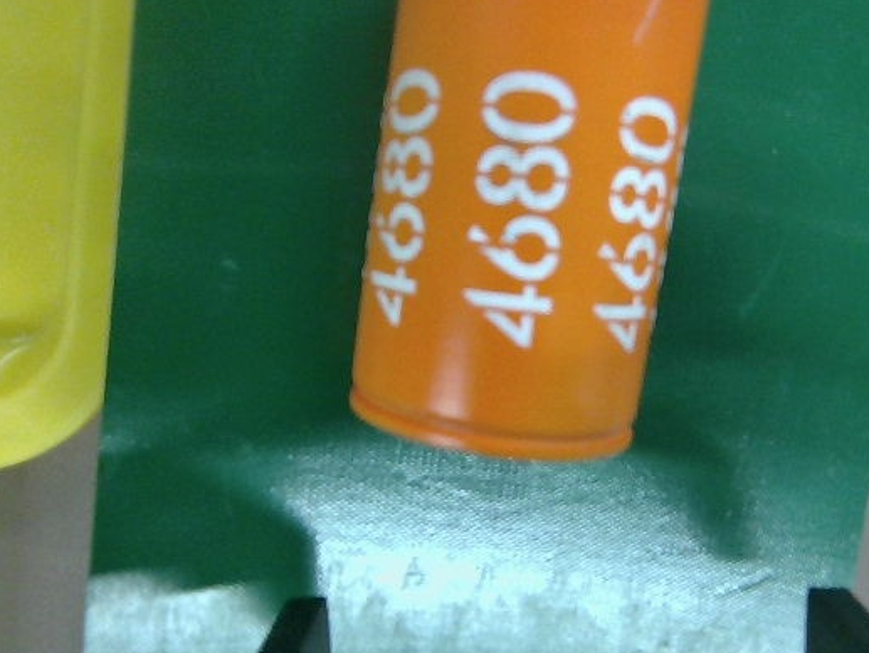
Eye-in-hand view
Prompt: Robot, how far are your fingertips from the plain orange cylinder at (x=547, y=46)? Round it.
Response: 0.11 meters

